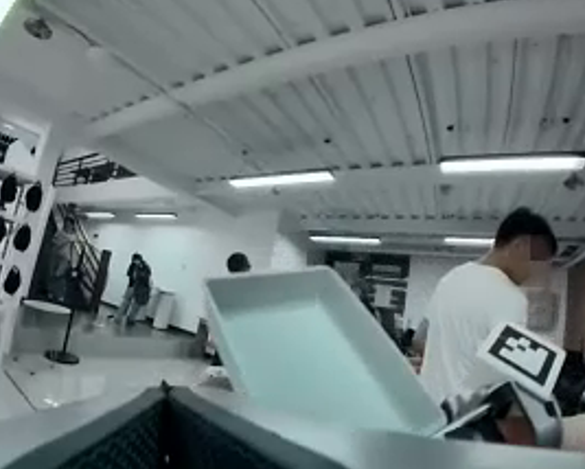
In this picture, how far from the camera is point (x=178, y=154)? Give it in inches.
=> 158.2 in or so.
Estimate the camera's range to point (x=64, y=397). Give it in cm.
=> Point (x=64, y=397) sits about 218.7 cm away.
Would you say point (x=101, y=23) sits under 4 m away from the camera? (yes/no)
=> Yes.
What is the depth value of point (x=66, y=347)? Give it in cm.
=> Maybe 317.2 cm.
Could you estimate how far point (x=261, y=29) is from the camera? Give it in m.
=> Its depth is about 2.047 m.
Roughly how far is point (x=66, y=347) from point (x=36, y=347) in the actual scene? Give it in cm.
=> Estimated: 37.4 cm.
